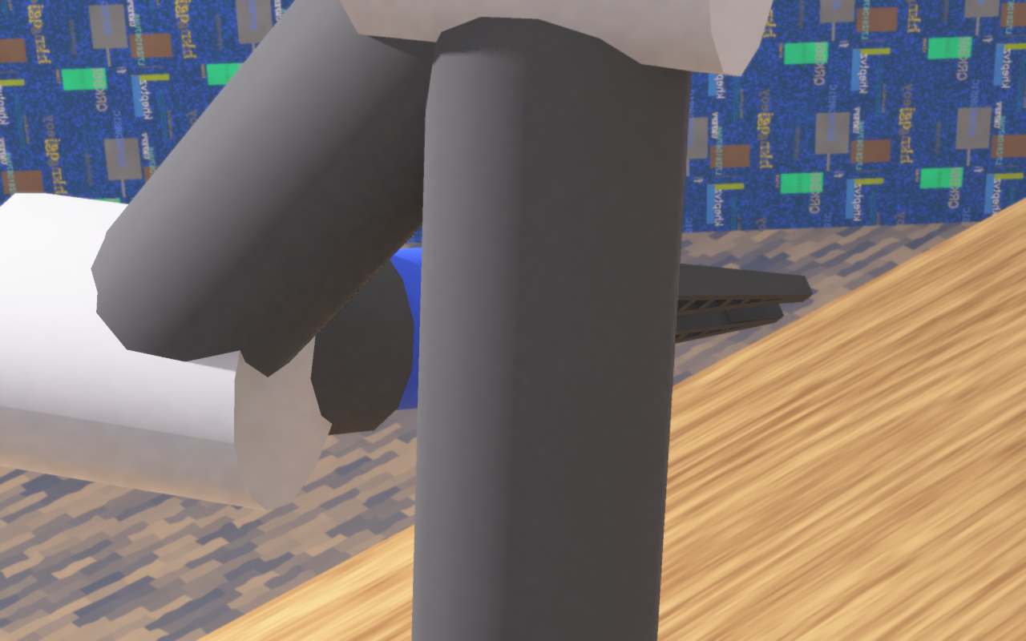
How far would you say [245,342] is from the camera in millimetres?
644

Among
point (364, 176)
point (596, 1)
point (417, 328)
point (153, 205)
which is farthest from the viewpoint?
point (417, 328)

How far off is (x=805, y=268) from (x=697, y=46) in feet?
9.319

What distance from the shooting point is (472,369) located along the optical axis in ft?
1.856

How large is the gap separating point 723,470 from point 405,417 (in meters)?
1.775

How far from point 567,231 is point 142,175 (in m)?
2.885

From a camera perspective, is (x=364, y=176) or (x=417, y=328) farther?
(x=417, y=328)

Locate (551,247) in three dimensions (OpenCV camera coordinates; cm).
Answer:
(0.8, -1.6, 55.1)

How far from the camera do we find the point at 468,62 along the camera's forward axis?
547 mm

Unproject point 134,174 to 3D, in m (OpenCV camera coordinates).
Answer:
(-0.514, -0.199, 3.382)

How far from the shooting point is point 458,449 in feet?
1.885

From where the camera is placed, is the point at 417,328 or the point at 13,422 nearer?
the point at 13,422

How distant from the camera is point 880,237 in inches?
134.76

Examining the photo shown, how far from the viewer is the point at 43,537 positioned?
111.28 inches

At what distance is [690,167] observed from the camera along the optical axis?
3.402 meters

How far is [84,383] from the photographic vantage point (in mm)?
661

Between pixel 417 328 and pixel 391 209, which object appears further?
pixel 417 328

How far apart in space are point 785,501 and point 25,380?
647mm

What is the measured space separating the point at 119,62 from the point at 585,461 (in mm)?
2812

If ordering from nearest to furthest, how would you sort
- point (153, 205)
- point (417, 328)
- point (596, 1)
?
point (596, 1)
point (153, 205)
point (417, 328)

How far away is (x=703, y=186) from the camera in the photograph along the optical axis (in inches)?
134.53

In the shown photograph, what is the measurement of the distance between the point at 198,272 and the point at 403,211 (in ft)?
0.196

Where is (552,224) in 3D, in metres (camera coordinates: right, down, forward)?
(0.009, -0.021, 0.550)
